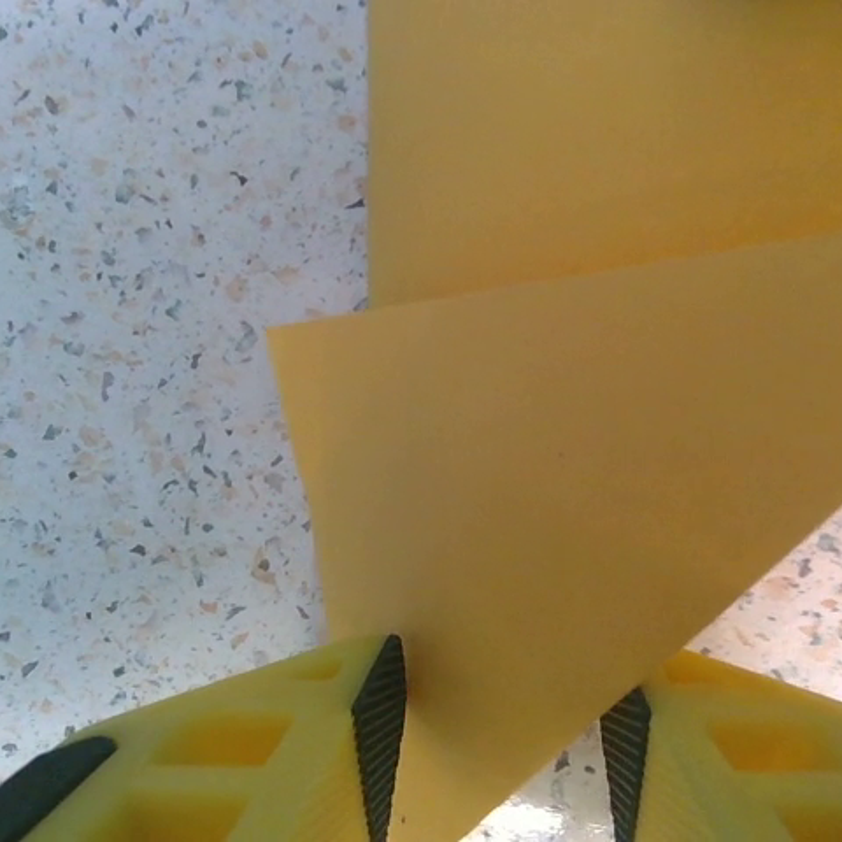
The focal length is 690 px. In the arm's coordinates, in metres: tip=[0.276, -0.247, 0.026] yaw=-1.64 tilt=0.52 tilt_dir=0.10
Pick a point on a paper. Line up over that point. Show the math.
Paper: at (555, 469)
Going straight down, the gripper lands at: (502, 663)
Offset right in the image ≈ 0.008 m
Offset up in the image ≈ 0.028 m
Image right, in the arm's axes = (cos(yaw), sin(yaw)) = (cos(-1.64), sin(-1.64)) = (-0.069, -0.998)
Image up, in the arm's axes = (-sin(yaw), cos(yaw)) = (0.998, -0.069)
Move = offset right × image right + offset up × image up = 0.008 × (-0.069, -0.998) + 0.028 × (0.998, -0.069) = (0.027, -0.010) m
Target = tip + move = (0.276, -0.247) + (0.027, -0.010) = (0.303, -0.257) m
Distance to move = √(0.027² + (-0.010)²) = 0.029 m
Lined up before the move (within 0.02 m)? 0.029 ≥ 0.02, so no
